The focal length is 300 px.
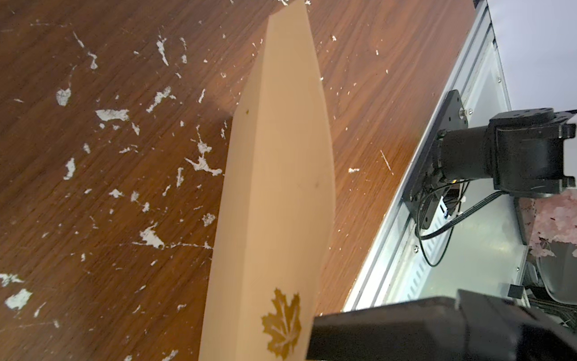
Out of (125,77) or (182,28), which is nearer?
(125,77)

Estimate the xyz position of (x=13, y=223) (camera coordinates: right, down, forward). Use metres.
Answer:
(-0.132, 0.019, 0.138)

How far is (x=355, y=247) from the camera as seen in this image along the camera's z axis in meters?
0.315

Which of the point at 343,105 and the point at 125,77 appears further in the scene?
the point at 343,105

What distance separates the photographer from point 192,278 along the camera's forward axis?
196 mm

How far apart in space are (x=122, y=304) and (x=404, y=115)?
34.4 cm

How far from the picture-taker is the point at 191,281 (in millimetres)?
196

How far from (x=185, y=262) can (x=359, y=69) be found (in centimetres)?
24.1

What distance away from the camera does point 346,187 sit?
0.995ft

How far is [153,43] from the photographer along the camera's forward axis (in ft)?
0.597

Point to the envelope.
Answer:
[278,198]

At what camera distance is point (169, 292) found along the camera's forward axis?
0.610 ft

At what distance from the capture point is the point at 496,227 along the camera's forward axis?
0.631 m

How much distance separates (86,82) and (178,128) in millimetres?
52

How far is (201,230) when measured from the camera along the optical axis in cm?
20.1

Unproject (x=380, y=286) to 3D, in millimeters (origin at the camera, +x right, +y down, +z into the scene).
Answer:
(107, 117, 348)

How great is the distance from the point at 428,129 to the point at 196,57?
0.331 m
